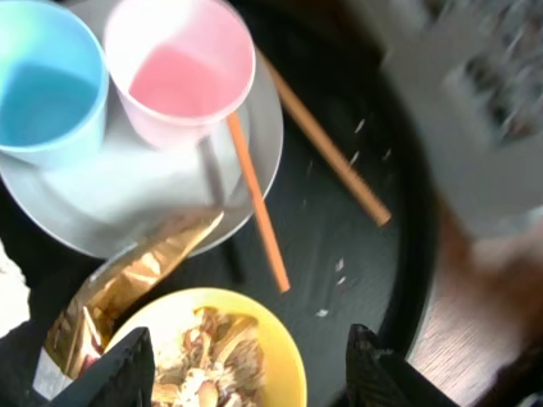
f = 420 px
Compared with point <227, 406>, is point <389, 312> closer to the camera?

No.

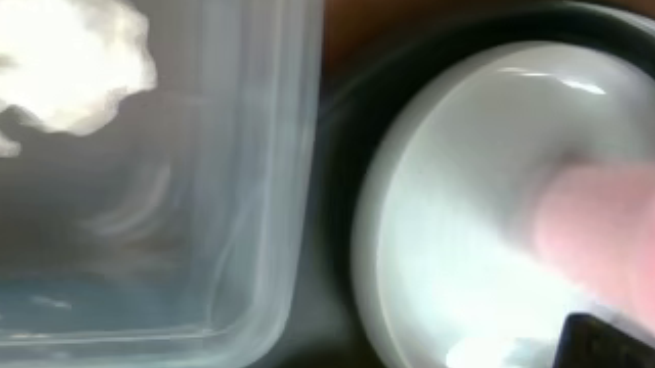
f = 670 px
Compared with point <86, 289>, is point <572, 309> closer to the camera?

No.

